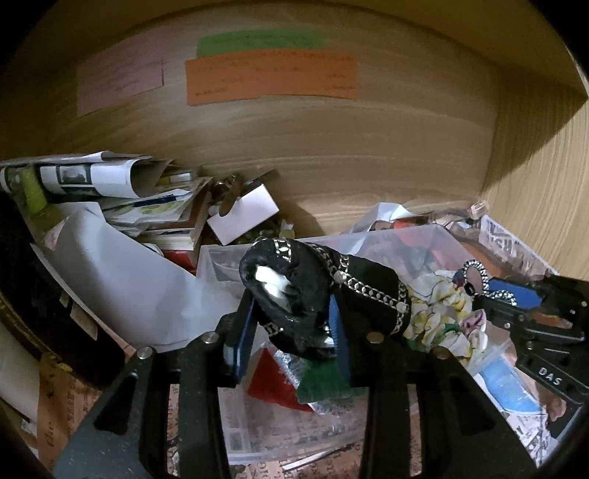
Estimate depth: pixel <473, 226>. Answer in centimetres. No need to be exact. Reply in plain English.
The camera is 37 cm from pixel <473, 226>.

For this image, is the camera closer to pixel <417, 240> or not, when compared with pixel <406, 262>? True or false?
true

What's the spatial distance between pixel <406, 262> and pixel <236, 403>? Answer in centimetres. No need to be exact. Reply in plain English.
It comes to 26 cm.

